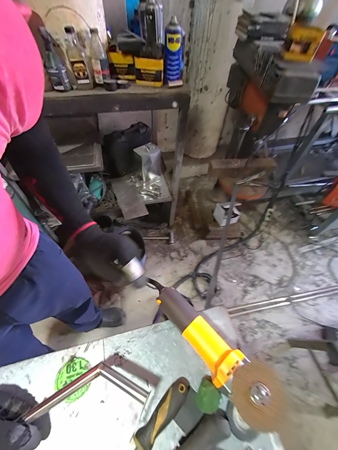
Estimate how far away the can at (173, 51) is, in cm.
76.9
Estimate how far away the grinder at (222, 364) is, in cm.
39.5
